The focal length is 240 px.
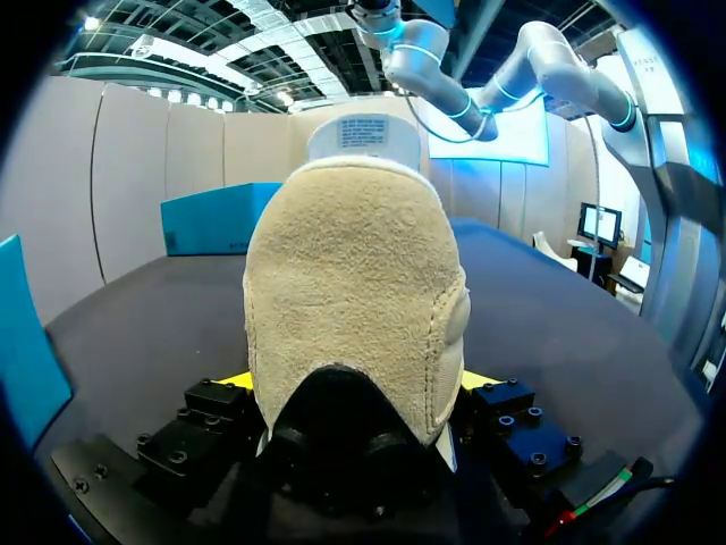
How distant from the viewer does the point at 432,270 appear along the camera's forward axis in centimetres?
6.8

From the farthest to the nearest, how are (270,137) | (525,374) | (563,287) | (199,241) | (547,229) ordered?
1. (270,137)
2. (547,229)
3. (199,241)
4. (563,287)
5. (525,374)

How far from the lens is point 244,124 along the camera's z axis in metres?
2.01

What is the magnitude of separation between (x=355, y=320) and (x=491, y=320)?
19.4 cm

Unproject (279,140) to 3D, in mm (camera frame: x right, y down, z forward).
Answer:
(-945, -1594, 2336)

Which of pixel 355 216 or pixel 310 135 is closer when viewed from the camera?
pixel 355 216

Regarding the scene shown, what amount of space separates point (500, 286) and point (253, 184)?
1.467ft

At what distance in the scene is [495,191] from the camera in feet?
6.18

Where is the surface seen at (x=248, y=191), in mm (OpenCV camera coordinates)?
(-211, -163, 395)

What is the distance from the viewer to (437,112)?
1.66 metres

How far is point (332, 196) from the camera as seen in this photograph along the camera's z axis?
0.06 metres

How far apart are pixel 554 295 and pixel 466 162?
2102 millimetres

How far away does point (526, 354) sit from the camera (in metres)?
0.15

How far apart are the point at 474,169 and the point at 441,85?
6.101 feet

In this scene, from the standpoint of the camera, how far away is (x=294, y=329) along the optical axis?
66 millimetres

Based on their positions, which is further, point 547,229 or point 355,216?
point 547,229

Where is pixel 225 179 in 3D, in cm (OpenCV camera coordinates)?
(-148.3, -106.8, 215.7)

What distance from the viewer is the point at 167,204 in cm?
41.3

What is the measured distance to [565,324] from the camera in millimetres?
186

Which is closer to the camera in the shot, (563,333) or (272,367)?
(272,367)

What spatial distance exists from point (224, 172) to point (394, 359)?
279.9cm

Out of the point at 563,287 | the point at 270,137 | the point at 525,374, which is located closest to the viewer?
the point at 525,374

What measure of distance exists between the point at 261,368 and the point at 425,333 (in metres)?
0.05
